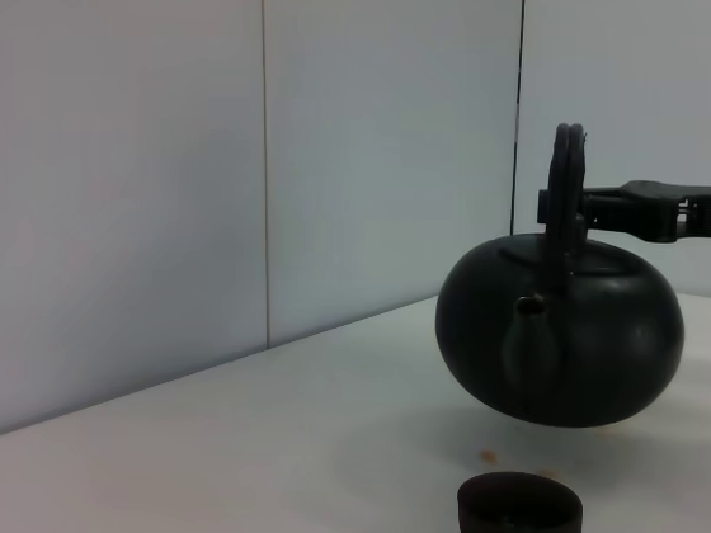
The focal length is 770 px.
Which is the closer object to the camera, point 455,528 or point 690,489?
point 455,528

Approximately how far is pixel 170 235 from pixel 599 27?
549mm

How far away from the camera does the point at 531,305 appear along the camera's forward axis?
14.25 inches

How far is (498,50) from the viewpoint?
0.863 meters

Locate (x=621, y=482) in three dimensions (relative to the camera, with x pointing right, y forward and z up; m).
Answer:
(0.139, 0.406, -0.113)

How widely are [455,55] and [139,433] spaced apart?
512 mm

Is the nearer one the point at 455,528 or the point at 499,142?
the point at 455,528

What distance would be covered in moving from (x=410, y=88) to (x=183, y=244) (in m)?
0.300

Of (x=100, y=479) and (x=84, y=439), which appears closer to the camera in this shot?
(x=100, y=479)

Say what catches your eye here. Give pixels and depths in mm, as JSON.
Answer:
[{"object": "teacup", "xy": [519, 517], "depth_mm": 336}, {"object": "teapot", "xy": [559, 333], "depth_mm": 356}, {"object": "small brown stain", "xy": [484, 456], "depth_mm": 439}]

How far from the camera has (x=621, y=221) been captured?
17.05 inches

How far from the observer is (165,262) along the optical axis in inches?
21.90

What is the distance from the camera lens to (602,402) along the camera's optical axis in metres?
0.360

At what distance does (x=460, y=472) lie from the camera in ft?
1.376

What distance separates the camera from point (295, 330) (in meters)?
0.675

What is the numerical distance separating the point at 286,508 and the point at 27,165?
0.842ft

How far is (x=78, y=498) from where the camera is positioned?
0.395m

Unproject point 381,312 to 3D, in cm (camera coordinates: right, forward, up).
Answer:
(2.6, 77.2, -4.6)
